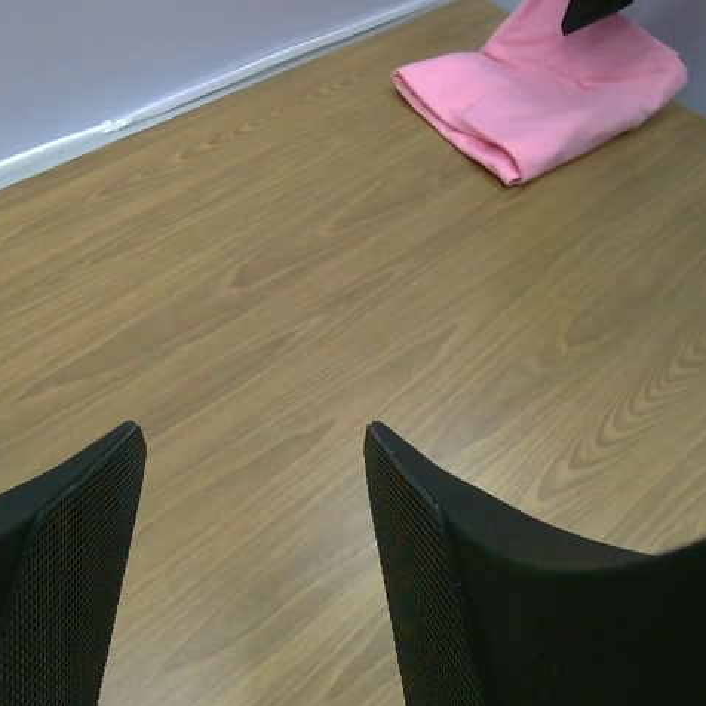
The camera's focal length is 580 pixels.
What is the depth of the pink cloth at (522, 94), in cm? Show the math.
Real size: about 22.5 cm
Endpoints: (444, 137), (641, 30)
Apparent size = sqrt((641 - 444)^2 + (137 - 30)^2) = 224 px
Distance = focal length * real size / apparent size = 580 * 22.5 / 224 = 58.3 cm
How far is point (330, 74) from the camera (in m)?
0.671
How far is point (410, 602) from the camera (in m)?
0.103
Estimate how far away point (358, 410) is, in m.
0.429
